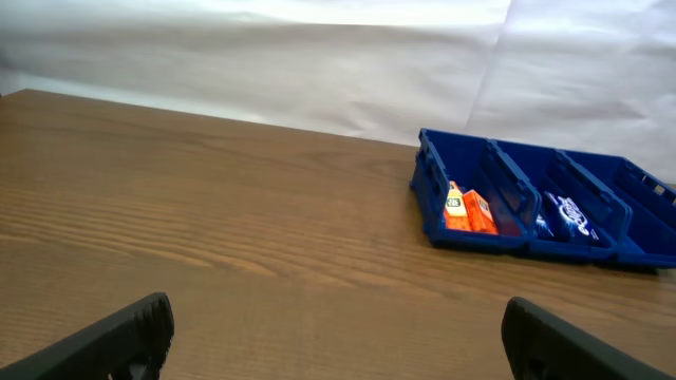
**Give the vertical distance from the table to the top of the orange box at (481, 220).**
0.042 meters

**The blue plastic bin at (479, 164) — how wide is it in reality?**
0.160 meters

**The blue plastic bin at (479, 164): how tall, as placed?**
0.082 meters

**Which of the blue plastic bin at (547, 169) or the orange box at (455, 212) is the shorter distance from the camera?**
the orange box

